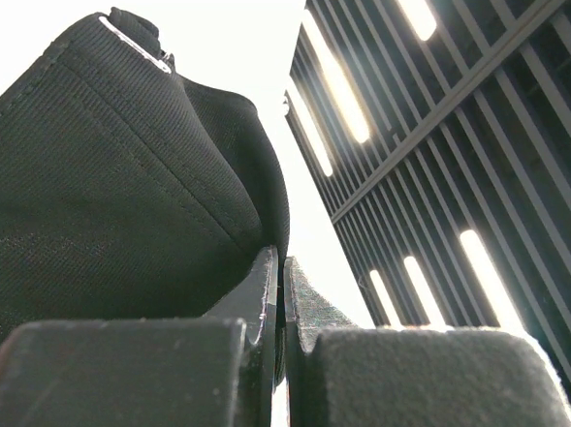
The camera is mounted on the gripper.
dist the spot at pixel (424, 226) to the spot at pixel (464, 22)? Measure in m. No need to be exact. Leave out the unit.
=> 1.2
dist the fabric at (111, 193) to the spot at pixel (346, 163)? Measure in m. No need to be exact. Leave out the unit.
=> 3.1
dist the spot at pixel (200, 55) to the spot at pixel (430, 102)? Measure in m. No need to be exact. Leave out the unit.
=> 1.7
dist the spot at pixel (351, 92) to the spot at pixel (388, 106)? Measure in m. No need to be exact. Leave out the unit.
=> 0.4
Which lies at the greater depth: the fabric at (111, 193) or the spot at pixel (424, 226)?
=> spot at pixel (424, 226)
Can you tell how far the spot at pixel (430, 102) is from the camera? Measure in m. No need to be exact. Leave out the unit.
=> 2.0
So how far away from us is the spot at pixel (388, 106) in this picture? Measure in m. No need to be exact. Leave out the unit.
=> 2.5
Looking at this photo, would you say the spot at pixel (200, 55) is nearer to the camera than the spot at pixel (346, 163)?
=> yes
